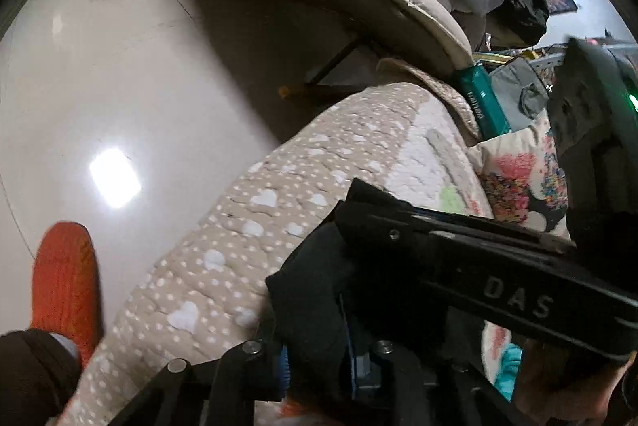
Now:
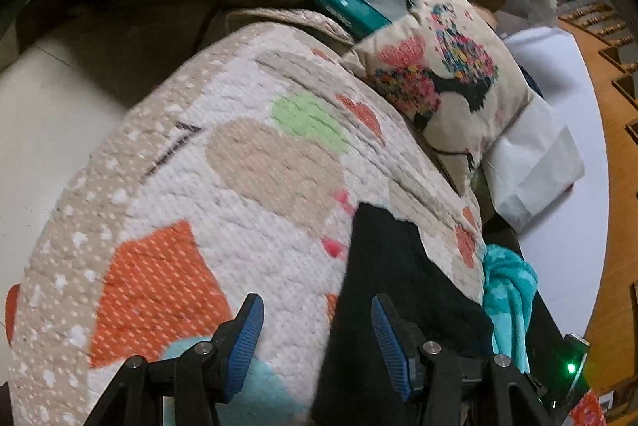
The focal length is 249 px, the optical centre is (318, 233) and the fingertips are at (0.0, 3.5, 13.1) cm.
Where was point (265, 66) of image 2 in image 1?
[431, 146]
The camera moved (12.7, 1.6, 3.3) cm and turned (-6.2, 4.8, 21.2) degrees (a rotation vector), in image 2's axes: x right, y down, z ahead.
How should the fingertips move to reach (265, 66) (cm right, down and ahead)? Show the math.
In image 1: (431, 146)
Lens distortion: too large to triangulate
Depth ≈ 23.6 cm
Right of the camera ≈ -6.1 cm
Down from the camera ≈ -19.3 cm
From the fingertips = (right, down, depth) − fingertips = (-6.1, -19.3, 23.6) − (0.0, 3.5, 13.1) = (-6.1, -22.8, 10.5) cm
Is that point where the fingertips would close? no
